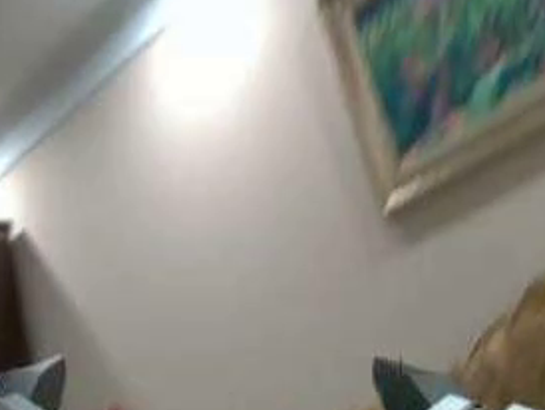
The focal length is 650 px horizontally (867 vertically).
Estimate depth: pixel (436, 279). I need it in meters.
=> about 2.24 metres
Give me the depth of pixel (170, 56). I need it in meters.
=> about 2.80 metres
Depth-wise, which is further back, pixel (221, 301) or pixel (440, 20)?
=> pixel (221, 301)
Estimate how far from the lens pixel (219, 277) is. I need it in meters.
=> about 2.63 metres
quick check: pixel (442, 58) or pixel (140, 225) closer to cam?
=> pixel (442, 58)
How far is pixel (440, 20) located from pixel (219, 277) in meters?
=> about 1.11 metres
